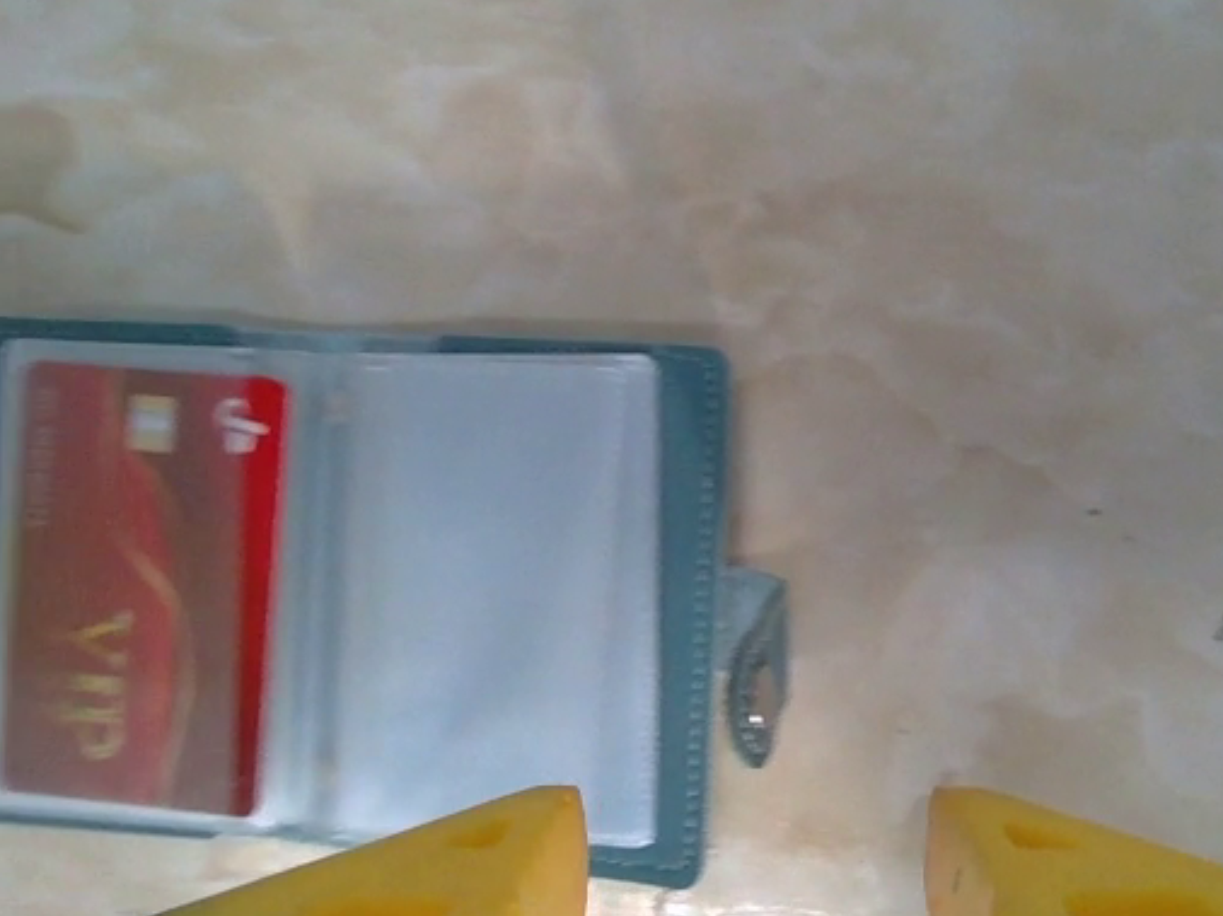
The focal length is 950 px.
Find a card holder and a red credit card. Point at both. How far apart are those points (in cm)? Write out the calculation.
Card holder: at (487, 600), depth ≈ 18.1 cm
Red credit card: at (148, 520), depth ≈ 18.4 cm
Offset in the image plane ≈ 6.9 cm
Depth offset = 18.4 - 18.1 = 0.3 cm
Straight-line distance = √(offset in the image plane² + depth offset²) = √(6.9² + 0.3²) = 6.9 cm
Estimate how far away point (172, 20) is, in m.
0.196
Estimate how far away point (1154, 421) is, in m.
0.183
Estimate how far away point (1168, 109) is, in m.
0.183
